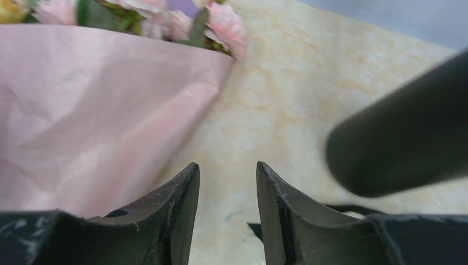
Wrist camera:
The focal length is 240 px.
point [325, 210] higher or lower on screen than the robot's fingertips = lower
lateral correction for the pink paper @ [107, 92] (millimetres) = left: 106
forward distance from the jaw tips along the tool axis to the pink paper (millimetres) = 81
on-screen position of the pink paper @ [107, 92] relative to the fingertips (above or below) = above
